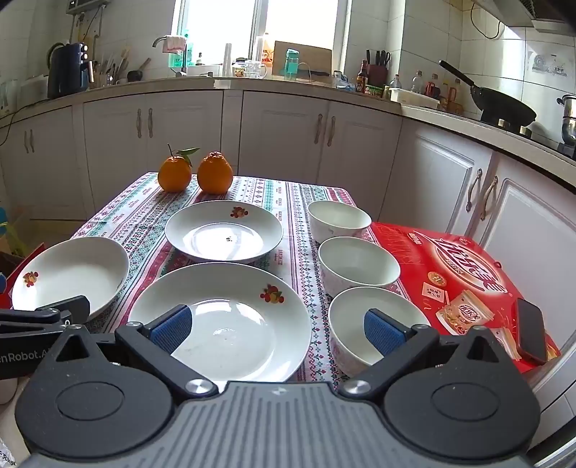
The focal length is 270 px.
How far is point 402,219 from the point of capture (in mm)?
1131

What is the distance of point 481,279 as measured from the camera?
42.7 centimetres

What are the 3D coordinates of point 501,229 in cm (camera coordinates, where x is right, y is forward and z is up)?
(62.0, 55.9, 5.2)

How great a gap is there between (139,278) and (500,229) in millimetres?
849

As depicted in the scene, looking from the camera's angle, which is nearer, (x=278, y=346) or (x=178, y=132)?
(x=278, y=346)

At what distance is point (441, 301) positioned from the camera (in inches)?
14.56

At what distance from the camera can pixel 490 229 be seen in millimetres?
606

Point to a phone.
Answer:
[532,331]

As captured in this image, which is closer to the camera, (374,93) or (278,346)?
(278,346)

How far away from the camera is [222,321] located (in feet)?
0.915

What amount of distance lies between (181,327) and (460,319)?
402 mm

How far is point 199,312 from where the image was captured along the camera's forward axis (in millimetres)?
287

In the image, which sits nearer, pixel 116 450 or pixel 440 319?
pixel 116 450

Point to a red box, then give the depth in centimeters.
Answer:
(464, 284), 41.2 centimeters

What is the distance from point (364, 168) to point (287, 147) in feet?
1.282

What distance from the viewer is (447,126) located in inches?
28.11

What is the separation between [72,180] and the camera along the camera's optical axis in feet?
3.675

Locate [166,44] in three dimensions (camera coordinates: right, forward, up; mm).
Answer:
(-608, 1038, 1097)

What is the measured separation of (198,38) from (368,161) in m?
1.301
